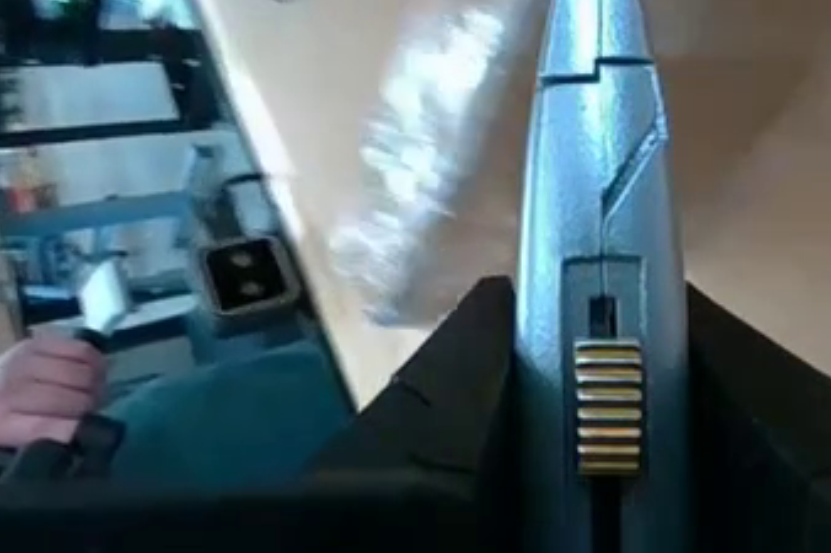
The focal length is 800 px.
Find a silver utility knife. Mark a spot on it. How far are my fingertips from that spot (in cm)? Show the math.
Where the fingertips would meet: pixel (590, 316), depth ≈ 10.9 cm
Silver utility knife: pixel (601, 283), depth ≈ 7.9 cm
Ahead = object depth - fingertip depth = 7.9 - 10.9 = -3.0 cm
Right of the fingertips ≈ -0.2 cm
Down from the fingertips ≈ -0.8 cm
Distance = sqrt(ahead^2 + right^2 + down^2) = sqrt((-3.0)^2 + (-0.2)^2 + (-0.8)^2) = 3.1 cm
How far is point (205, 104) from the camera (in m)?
2.59
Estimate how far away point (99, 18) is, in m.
0.78
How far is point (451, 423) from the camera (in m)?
0.07
